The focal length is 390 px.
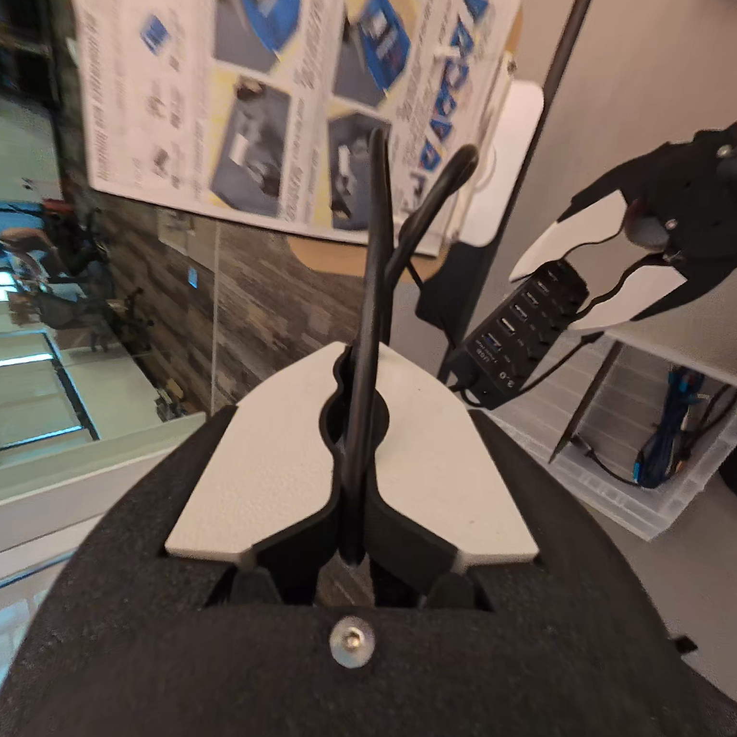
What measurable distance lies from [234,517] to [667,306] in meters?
0.320

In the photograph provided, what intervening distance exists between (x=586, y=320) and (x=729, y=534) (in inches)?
17.07

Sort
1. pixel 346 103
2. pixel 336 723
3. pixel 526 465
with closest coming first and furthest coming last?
pixel 336 723 → pixel 526 465 → pixel 346 103

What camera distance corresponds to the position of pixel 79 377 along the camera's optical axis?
4.223 metres

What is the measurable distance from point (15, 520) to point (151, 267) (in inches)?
96.03

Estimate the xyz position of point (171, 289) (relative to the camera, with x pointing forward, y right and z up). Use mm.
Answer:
(3578, -1858, 742)

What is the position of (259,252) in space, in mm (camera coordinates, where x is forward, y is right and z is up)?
(2413, -692, 732)

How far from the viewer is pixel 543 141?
56.6 centimetres

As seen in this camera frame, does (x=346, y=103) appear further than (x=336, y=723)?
Yes

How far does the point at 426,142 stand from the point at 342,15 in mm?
151

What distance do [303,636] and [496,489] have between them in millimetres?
44

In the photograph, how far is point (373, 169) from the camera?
0.397 ft

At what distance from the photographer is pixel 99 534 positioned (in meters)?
0.064

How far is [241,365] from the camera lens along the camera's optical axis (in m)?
2.881

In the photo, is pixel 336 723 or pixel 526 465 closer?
pixel 336 723

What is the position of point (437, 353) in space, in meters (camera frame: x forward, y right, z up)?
(0.763, 0.133, 0.029)

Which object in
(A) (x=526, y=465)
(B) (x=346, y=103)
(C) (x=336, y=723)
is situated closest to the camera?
(C) (x=336, y=723)

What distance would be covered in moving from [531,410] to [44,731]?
683 mm

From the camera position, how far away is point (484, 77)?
0.455 meters

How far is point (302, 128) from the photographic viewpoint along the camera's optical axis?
1.356 ft

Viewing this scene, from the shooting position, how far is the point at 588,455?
22.96 inches

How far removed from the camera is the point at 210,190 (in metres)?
0.427
